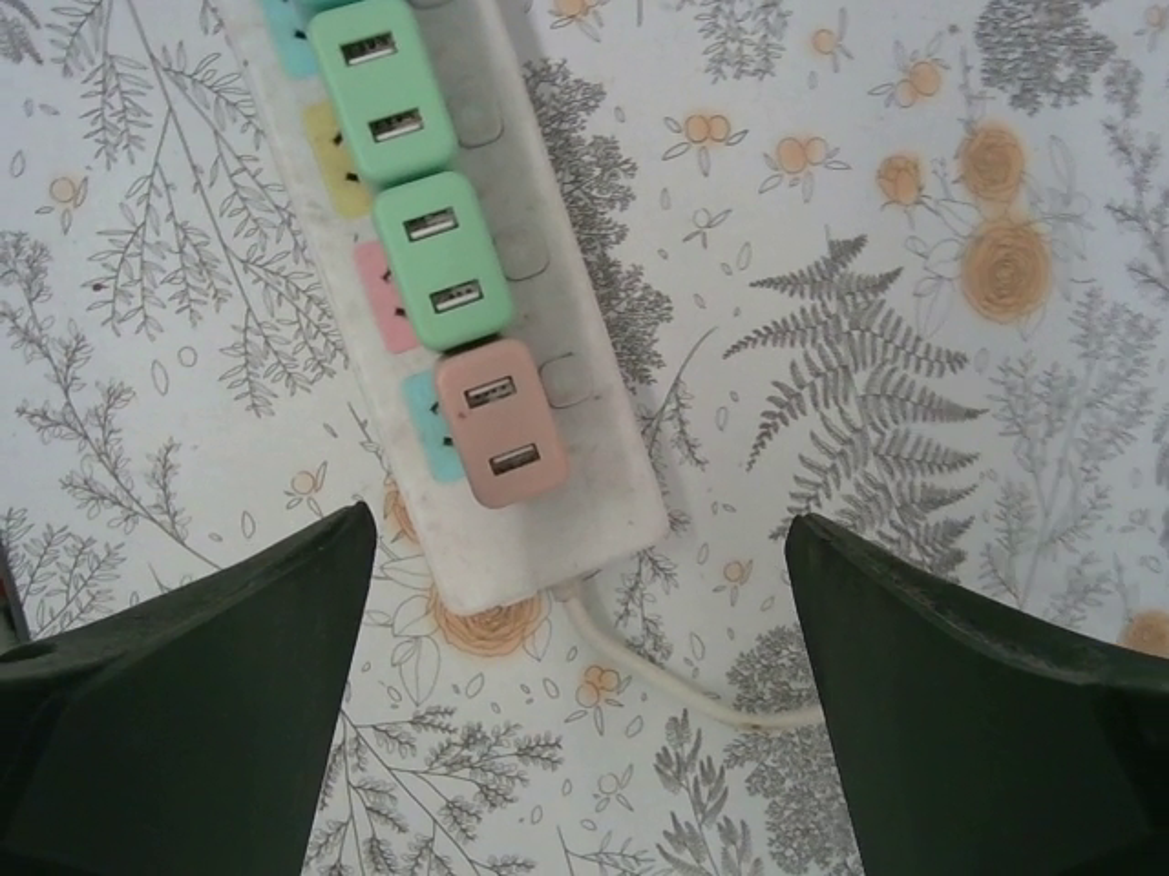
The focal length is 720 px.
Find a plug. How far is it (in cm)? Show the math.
Pixel: (384, 90)
Endpoints: (334, 107), (431, 73)
Size in the image = sqrt((431 - 334)^2 + (107 - 73)^2) = 103 px
Actual size: about 2.4 cm
Depth = focal length * actual size / size in the image = 720 * 2.4 / 103 = 16.8 cm
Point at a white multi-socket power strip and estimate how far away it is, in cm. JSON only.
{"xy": [494, 557], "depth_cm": 22.7}
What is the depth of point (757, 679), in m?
0.279
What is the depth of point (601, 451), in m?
0.230
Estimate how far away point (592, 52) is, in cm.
24.9
